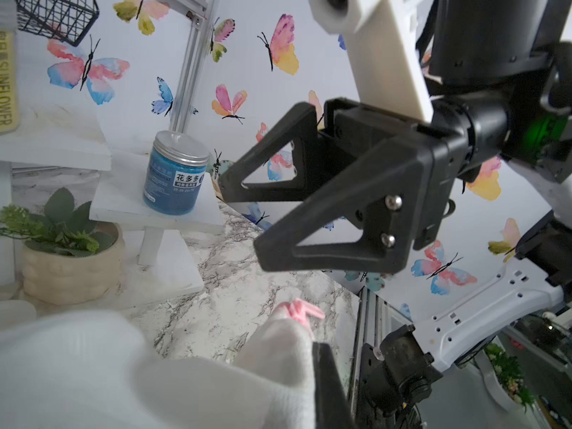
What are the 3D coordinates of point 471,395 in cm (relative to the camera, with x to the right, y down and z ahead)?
(45.3, 41.6, 54.4)

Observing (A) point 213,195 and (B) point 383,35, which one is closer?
(B) point 383,35

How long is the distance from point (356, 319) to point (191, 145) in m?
0.518

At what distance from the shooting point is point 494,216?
21.11 inches

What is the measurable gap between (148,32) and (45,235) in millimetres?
489

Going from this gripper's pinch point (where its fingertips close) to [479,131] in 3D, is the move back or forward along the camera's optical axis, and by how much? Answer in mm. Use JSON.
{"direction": "forward", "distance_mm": 23}

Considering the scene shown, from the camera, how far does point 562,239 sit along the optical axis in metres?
0.295

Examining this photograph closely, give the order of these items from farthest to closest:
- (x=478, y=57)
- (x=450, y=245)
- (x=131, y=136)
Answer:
(x=131, y=136) → (x=450, y=245) → (x=478, y=57)

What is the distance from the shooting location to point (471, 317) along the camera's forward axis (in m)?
0.332

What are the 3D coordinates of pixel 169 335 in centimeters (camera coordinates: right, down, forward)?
(-17.2, 17.0, 37.3)

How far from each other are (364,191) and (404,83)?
5.3cm

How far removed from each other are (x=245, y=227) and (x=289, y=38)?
0.456 meters

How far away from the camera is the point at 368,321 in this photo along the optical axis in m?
0.593

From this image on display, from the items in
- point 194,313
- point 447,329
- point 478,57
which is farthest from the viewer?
point 194,313

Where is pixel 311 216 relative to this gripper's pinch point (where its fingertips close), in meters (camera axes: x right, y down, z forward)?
(0.003, -0.051, 0.001)

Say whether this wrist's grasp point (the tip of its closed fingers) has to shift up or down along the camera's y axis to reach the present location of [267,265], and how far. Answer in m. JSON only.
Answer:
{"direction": "up", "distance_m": 0.032}

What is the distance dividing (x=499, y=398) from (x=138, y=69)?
45.21 inches

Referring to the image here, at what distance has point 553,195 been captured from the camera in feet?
0.629

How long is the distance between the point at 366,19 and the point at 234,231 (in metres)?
0.579

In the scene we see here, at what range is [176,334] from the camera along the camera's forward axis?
1.235 ft

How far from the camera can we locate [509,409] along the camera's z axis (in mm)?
544

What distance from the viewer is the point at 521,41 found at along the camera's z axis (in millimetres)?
110

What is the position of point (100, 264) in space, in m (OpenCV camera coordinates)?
(-0.232, 0.060, 0.322)

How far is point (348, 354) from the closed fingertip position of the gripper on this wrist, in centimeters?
47.1

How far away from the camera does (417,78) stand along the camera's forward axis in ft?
0.328

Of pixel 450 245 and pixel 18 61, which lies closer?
pixel 18 61

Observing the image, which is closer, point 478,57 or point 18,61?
point 478,57
